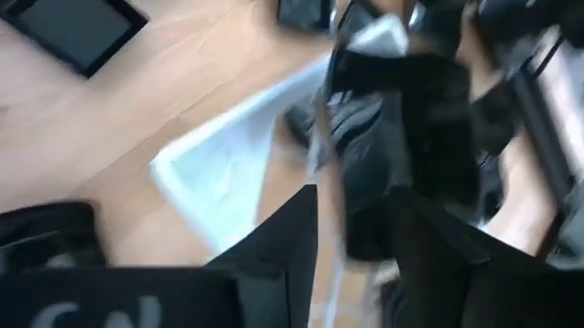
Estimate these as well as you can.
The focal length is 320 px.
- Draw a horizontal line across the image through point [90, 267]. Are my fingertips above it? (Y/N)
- Y
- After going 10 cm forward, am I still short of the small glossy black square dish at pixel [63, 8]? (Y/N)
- Y
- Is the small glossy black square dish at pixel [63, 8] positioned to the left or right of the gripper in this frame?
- left
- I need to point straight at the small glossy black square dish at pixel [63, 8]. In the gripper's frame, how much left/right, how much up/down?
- 18.0 cm to the left; 6.8 cm up
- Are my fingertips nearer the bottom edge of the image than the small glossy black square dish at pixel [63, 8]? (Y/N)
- Y
